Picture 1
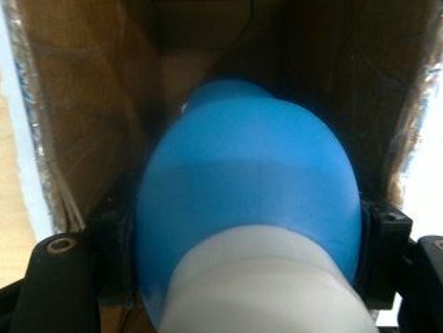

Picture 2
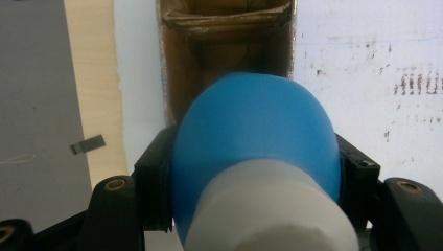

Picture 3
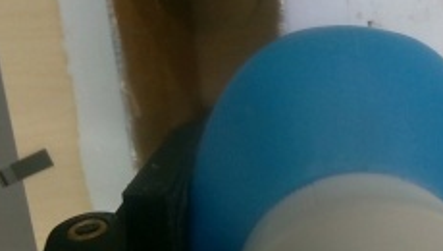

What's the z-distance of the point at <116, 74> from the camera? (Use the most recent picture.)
44.6 centimeters

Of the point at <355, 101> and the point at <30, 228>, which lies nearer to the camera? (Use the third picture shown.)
the point at <355, 101>

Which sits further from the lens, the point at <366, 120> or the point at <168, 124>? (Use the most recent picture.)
the point at <168, 124>

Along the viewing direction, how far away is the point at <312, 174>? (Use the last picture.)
6.9 centimeters

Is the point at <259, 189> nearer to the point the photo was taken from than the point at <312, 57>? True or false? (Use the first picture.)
true

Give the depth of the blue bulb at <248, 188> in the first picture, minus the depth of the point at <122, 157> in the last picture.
-38.9 centimeters

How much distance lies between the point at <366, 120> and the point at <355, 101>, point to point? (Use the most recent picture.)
0.4 centimeters

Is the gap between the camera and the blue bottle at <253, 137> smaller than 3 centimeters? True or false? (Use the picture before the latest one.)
false

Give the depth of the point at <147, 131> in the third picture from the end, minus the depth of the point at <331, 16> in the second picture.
-13.8 centimeters

